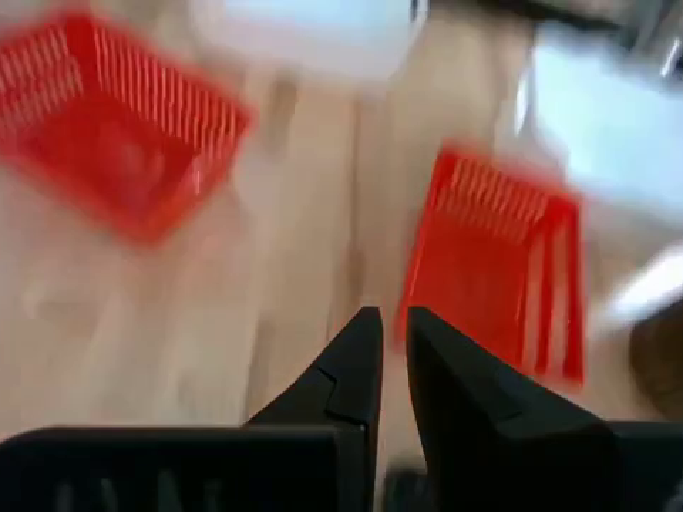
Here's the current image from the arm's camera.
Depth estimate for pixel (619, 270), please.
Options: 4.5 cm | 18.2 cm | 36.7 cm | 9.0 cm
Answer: 36.7 cm
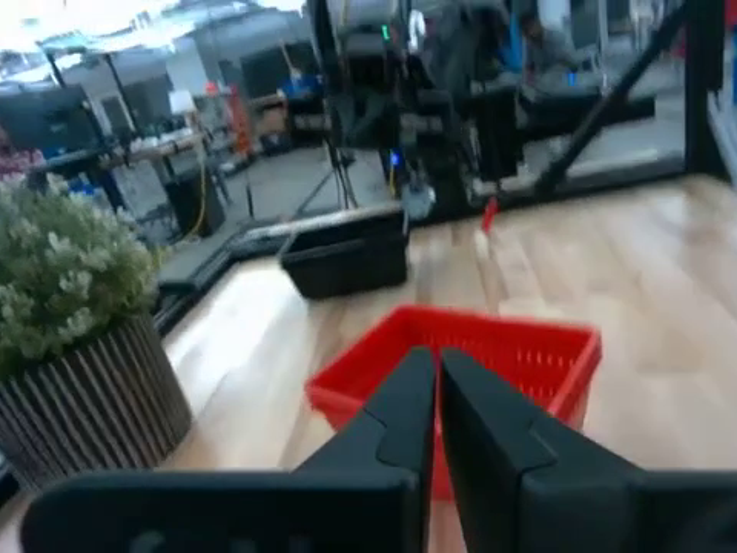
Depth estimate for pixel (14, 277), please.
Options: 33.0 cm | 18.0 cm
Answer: 33.0 cm
